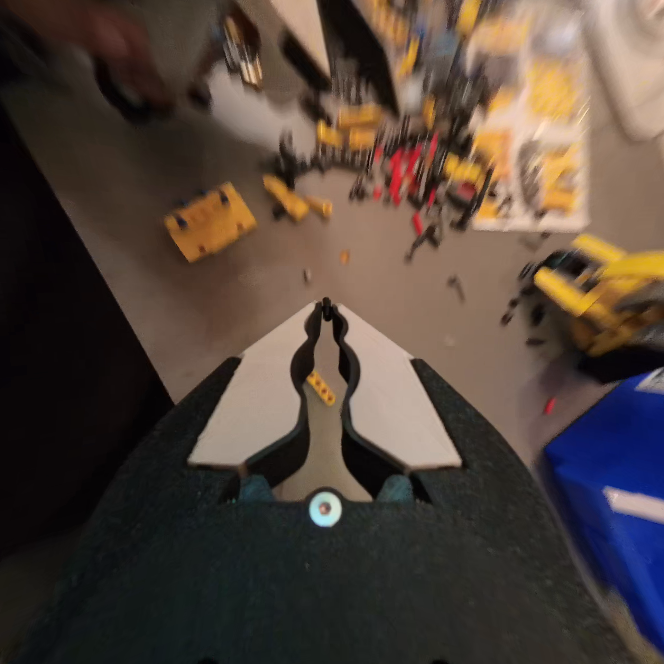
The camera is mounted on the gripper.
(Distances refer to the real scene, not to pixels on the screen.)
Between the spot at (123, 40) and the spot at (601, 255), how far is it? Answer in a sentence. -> A straight line from the spot at (601, 255) to the spot at (123, 40) would be 35.1 cm long.
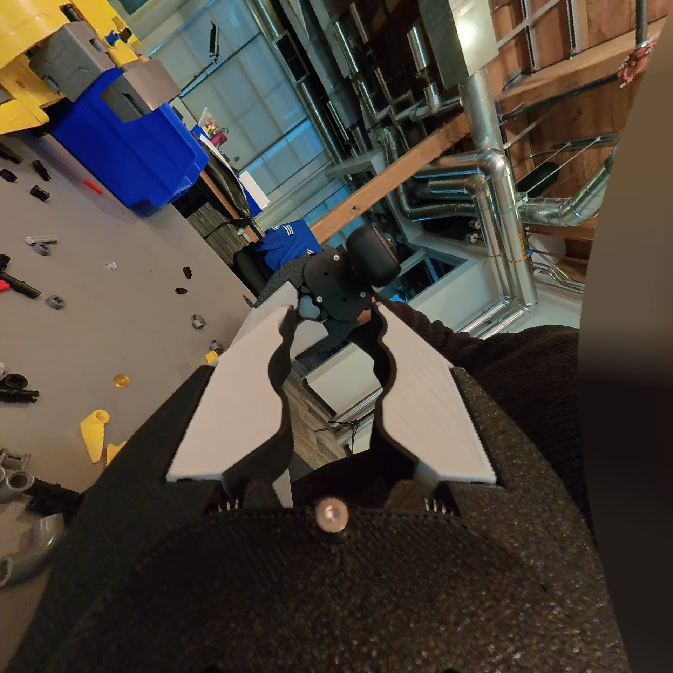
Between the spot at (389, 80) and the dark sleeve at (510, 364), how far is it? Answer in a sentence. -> A straight line from the dark sleeve at (510, 364) to the spot at (389, 80) would be 463.5 cm long.
